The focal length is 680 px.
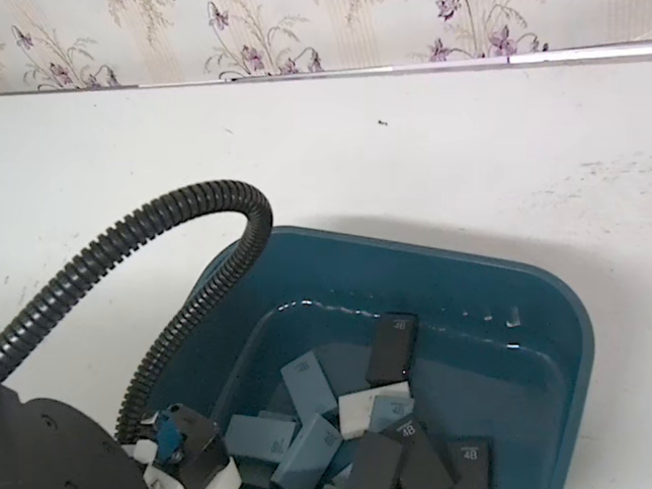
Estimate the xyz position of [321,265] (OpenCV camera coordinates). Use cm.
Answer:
(-0.1, 1.5, 45.3)

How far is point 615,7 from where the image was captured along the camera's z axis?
0.552 metres

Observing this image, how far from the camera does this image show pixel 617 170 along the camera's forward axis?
1.550ft

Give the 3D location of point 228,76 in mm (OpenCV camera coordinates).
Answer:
(-94, -153, 707)

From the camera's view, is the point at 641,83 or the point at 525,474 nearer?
the point at 525,474

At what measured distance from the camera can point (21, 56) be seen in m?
0.774

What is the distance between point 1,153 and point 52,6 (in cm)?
14.6

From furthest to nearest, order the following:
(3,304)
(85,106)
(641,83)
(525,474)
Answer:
1. (85,106)
2. (3,304)
3. (641,83)
4. (525,474)

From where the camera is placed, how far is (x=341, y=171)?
1.831 feet

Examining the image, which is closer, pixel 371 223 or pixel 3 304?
pixel 371 223

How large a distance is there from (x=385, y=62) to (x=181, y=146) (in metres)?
0.200

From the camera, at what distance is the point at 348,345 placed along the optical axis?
451mm

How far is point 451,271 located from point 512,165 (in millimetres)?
146

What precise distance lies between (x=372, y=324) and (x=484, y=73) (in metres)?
0.240

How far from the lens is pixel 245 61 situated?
2.271ft

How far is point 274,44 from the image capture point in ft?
2.187

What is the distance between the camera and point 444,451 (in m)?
0.379

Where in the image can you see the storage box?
[569, 389]
